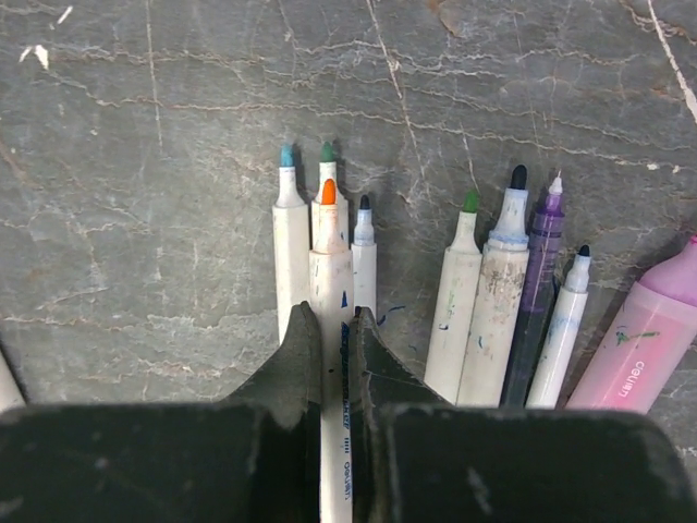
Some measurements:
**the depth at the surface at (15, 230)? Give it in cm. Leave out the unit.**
19

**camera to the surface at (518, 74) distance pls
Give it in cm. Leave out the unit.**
15

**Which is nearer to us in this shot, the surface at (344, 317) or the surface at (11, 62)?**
surface at (344, 317)

